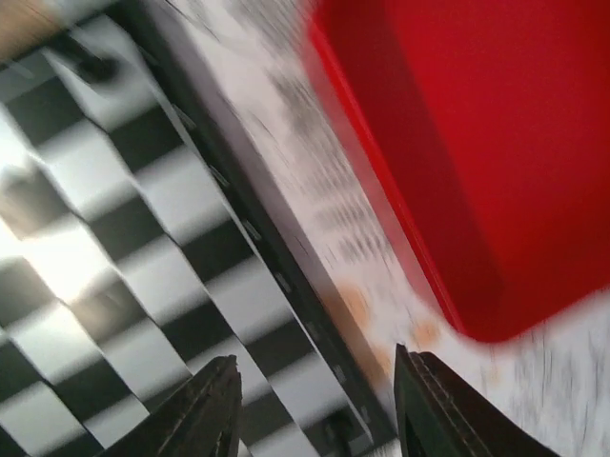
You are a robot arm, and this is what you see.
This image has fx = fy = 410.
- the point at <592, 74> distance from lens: 22.3 cm.
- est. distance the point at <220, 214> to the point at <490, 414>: 16.4 cm.
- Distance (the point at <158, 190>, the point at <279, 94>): 7.8 cm.
